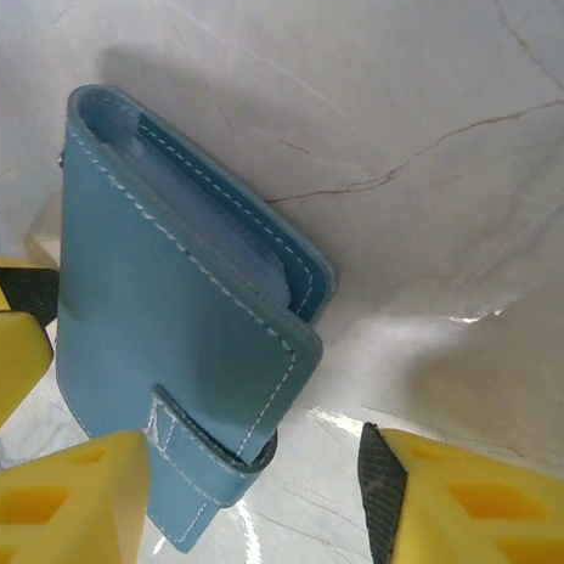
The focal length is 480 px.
Prompt: Should the TCP slide left or right to align with the card holder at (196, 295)? Tell me briefly.
Response: From what I can see, left.

Prompt: How far in front of the tool tip does the card holder sit along the gripper's pointing direction, ignoring sideways offset, in mm? Tell me briefly.
Response: 6 mm more.

Prompt: End effector frame, image vertical: up or down toward the card holder? Answer in a sentence.
Response: Head up to aim at the card holder.

